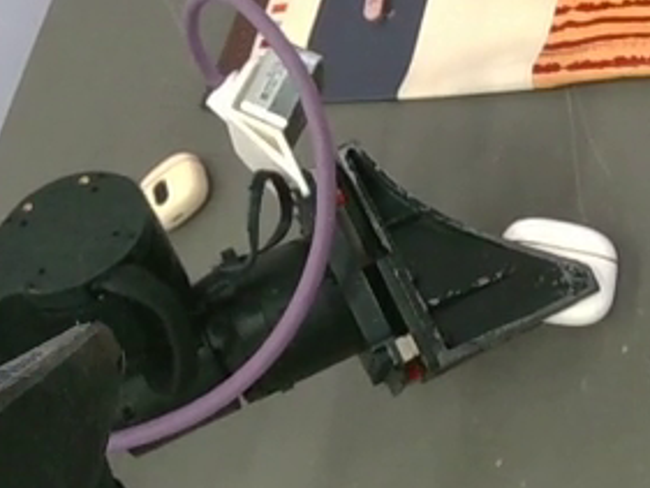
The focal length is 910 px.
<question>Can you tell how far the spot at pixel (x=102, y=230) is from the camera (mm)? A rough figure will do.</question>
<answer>~322 millimeters.</answer>
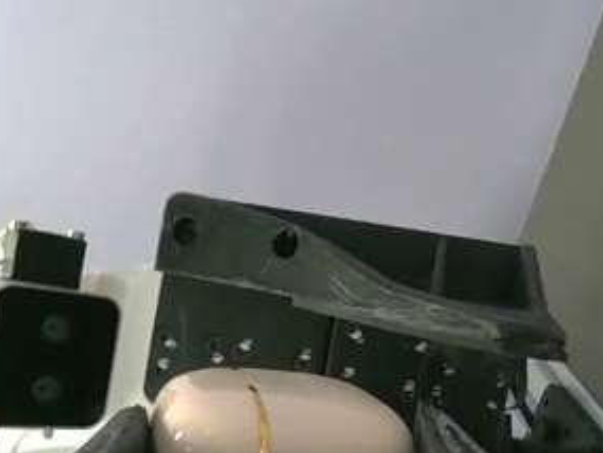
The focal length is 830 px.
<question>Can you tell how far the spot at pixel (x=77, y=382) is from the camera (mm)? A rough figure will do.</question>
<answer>~245 millimeters.</answer>
